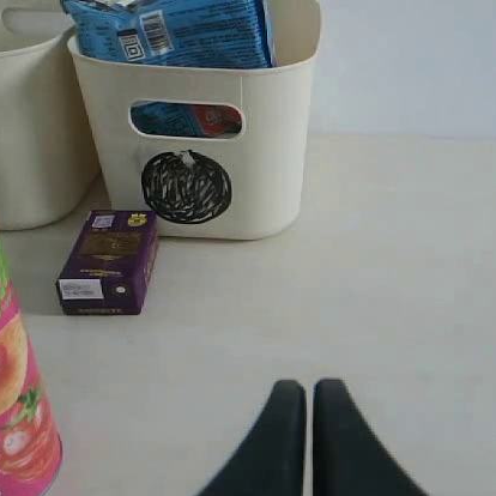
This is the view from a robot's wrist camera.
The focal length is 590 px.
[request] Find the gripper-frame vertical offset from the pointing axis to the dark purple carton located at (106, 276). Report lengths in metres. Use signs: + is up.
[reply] -0.071
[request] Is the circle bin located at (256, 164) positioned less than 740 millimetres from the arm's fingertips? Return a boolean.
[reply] true
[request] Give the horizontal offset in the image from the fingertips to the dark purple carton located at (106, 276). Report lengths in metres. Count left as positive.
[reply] 0.134
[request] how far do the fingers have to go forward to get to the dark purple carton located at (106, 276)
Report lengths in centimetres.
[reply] 25.7
